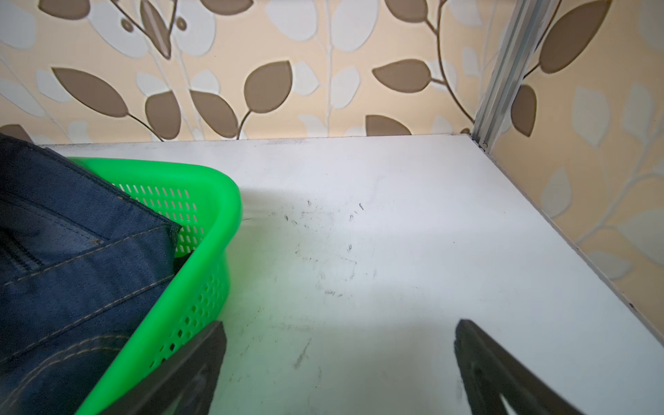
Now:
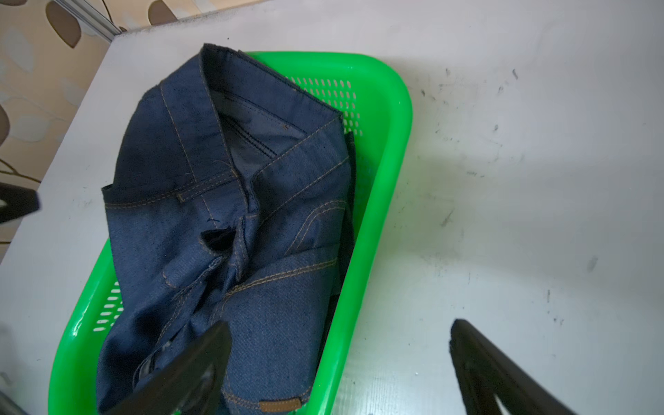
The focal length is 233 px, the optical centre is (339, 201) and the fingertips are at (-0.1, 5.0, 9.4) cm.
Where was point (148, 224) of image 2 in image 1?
out of view
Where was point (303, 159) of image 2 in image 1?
[86, 277]
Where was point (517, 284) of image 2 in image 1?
out of view
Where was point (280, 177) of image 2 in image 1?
[25, 306]
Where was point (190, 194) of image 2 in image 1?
out of view
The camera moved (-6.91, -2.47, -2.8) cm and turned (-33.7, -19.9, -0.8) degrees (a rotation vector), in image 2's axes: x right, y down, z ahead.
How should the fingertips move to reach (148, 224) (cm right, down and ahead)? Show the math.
In image 1: out of view, so can't triangulate
Depth: about 23.4 cm
Right of the camera: about -19.3 cm
Down from the camera: about 2.2 cm
From the fingertips = (right, down, depth) - fingertips = (-19.3, 2.2, 23.4) - (-0.1, 5.0, 9.4) = (-19.2, -2.8, 14.0) cm
Between the fingers? no
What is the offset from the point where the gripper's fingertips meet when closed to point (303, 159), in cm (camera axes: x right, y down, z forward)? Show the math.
In image 1: (86, 277)
Lens distortion: small
Without the rotation = (86, 277) rotated by (33.7, 19.9, 0.8) degrees = (219, 131)
Shift in x = 219 - 303 = -84 px
Pixels from centre = 219 - 339 = -120 px
Depth = (focal length * move right - pixels from centre * move ahead) / shift = (233 * (-6.91) - (-120) * (-2.8)) / (-84) = (-1610.03 - 336) / (-84) = -1946.03 / (-84) = 23.2 cm
Right of the camera: about -3.5 cm
Down from the camera: about -3.9 cm
From the fingertips = (right, down, depth) - fingertips = (-3.5, -3.9, 23.2) - (-0.1, 5.0, 9.4) = (-3.4, -8.9, 13.8) cm
Between the fingers? no
